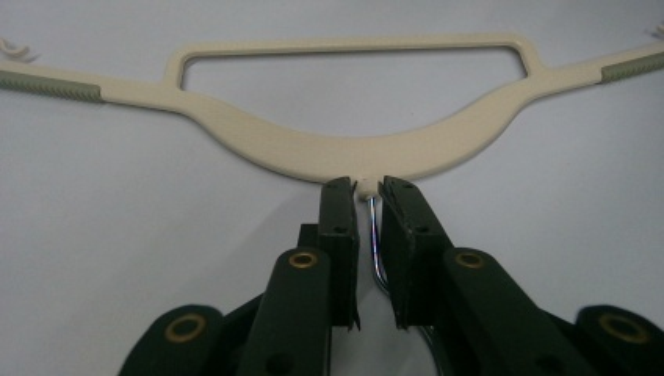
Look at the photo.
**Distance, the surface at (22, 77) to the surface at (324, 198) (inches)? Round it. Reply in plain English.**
The surface at (22, 77) and the surface at (324, 198) are 5in apart.

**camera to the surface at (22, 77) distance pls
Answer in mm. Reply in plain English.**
The range from the camera to the surface at (22, 77) is 134mm.

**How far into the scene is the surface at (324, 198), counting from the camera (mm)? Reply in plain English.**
The surface at (324, 198) is at a depth of 87mm.

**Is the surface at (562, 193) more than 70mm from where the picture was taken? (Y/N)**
Y

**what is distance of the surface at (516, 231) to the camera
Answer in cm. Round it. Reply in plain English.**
The surface at (516, 231) is at a depth of 11cm.

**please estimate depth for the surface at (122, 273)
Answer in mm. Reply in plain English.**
Relative to the camera, the surface at (122, 273) sits at a depth of 105mm.

